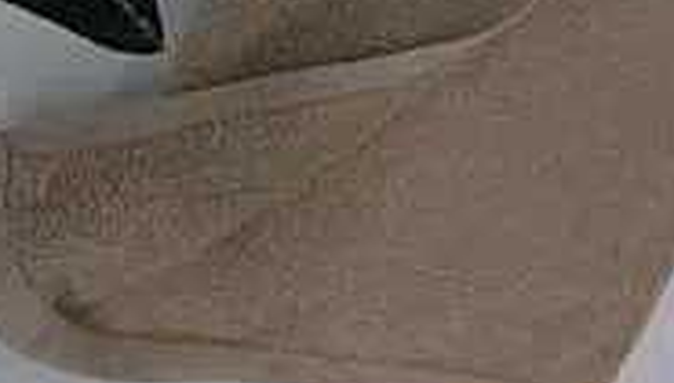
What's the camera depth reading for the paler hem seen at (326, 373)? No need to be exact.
From the viewpoint of this photo, the paler hem seen at (326, 373) is 305 mm away.
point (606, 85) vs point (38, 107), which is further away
Depth comparison of point (606, 85) and point (38, 107): the farther is point (606, 85).
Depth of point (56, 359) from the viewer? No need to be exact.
The distance between the lens and point (56, 359) is 269 mm.
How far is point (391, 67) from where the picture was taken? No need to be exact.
Point (391, 67) appears at a camera distance of 268 mm.
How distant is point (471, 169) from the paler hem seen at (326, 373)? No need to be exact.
From the paler hem seen at (326, 373) to point (471, 169) it is 96 mm.
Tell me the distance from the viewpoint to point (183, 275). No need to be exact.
The z-distance from the camera to point (183, 275) is 278 mm.
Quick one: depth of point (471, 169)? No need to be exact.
The range from the camera to point (471, 169) is 300 mm.
